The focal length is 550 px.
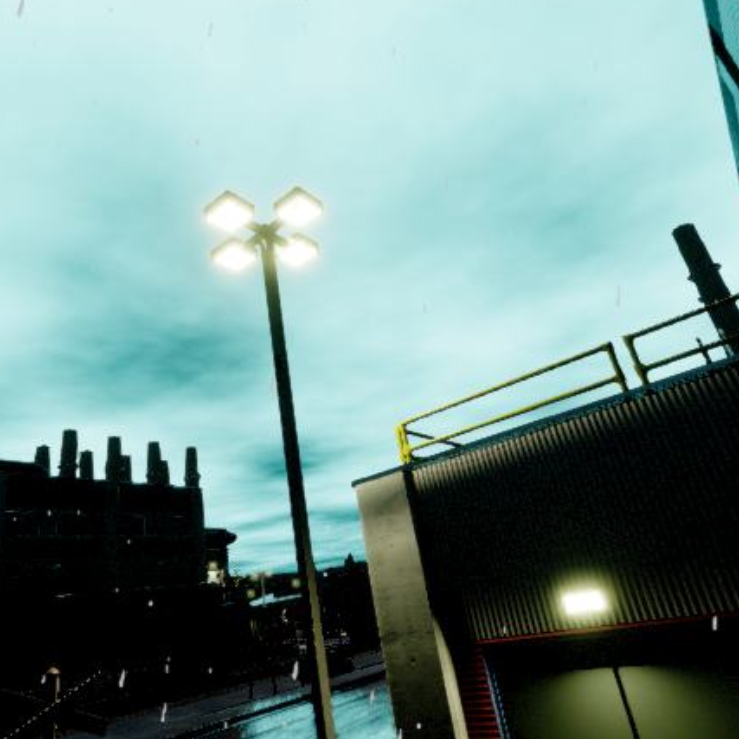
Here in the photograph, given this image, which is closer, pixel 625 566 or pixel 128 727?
pixel 625 566

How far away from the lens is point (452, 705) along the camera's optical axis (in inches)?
284

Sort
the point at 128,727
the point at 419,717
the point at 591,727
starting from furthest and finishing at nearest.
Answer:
the point at 128,727, the point at 419,717, the point at 591,727

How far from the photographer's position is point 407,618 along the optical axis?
7.81 meters

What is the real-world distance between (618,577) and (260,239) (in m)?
7.98

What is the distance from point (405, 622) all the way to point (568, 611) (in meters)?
2.24

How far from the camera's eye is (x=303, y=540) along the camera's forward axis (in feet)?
27.0

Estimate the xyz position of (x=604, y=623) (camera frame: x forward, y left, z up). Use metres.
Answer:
(6.60, -2.69, -2.94)

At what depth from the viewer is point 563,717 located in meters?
6.74

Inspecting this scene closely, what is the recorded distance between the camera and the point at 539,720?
6875 millimetres

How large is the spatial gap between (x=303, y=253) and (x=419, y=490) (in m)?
5.50

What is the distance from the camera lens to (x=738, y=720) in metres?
5.84

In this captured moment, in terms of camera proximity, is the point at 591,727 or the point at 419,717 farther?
the point at 419,717

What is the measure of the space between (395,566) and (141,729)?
2520 centimetres

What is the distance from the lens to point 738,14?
12593mm

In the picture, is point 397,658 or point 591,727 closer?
point 591,727

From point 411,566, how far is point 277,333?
14.4ft

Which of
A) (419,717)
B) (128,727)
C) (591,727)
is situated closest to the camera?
(591,727)

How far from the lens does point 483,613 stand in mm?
7429

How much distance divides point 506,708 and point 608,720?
48.0 inches

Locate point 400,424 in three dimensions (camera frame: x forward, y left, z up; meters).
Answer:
(9.61, -0.49, -0.95)

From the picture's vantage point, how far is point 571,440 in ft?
23.9

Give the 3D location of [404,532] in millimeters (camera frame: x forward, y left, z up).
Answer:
(8151, -467, -2376)
